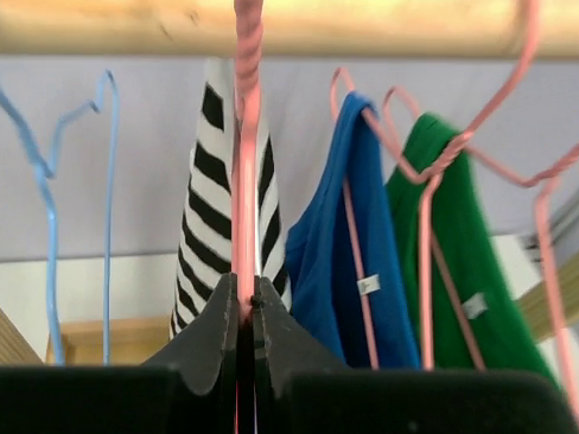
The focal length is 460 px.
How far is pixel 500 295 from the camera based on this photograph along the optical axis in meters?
0.297

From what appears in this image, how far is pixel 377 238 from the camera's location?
0.323 meters

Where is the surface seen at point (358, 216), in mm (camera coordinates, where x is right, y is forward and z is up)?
(49, 338, 0)

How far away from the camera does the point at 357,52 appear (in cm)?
17.0

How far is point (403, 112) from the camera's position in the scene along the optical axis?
2.012ft

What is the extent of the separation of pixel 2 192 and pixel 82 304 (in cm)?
19.7

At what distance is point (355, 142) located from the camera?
13.14 inches

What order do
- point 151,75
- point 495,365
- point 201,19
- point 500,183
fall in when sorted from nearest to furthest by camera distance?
1. point 201,19
2. point 495,365
3. point 151,75
4. point 500,183

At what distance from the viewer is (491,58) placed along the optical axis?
186 millimetres

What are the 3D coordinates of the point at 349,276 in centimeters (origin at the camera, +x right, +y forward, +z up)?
(4.4, 34.7, -4.5)

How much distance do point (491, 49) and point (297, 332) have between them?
0.464ft

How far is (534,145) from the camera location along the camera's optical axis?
719 mm

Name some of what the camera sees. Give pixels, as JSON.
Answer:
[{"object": "thin pink wire hanger", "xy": [249, 117]}]

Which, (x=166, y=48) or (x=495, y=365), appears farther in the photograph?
(x=495, y=365)

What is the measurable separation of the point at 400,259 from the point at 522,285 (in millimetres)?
557

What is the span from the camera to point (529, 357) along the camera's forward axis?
27.4cm

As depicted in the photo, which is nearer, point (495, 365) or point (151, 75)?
point (495, 365)

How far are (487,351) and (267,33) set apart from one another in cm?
25.6
